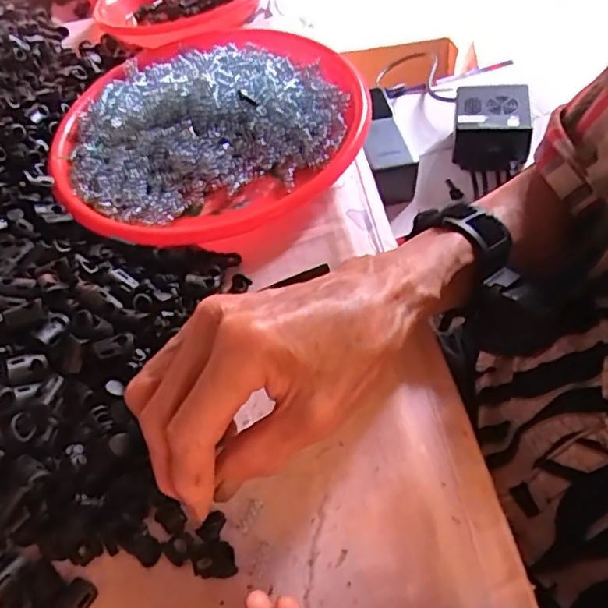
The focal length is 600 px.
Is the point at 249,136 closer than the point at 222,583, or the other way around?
the point at 222,583

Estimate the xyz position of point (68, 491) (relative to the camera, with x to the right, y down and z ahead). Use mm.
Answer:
(-111, 88, 282)

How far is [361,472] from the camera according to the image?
0.951 feet

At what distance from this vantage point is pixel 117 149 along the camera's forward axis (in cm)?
42.3

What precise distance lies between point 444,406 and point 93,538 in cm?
19.0

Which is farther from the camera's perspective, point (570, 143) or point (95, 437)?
point (570, 143)

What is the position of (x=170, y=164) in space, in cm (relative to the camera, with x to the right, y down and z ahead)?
(-9.3, -9.7, 41.9)

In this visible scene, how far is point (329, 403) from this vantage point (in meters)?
0.240

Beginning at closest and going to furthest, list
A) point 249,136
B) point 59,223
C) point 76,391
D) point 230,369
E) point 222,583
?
1. point 230,369
2. point 222,583
3. point 76,391
4. point 59,223
5. point 249,136

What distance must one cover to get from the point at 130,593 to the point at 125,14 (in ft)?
1.710

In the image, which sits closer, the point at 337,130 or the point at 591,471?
the point at 591,471

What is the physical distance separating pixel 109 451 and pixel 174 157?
220mm

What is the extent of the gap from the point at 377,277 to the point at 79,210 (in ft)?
0.750

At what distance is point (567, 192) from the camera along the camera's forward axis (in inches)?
14.55

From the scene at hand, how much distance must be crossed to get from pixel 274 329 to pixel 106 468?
0.120m

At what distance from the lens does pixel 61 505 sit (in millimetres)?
281

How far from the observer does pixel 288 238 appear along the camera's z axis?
0.384m

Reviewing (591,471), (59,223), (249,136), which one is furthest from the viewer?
(249,136)

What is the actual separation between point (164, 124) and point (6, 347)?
202 mm

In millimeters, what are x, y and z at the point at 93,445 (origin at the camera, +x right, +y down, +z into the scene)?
(-102, 68, 290)

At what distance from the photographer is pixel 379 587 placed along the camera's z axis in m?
0.259

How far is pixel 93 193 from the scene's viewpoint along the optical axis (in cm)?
41.1

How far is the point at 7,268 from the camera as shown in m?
0.351
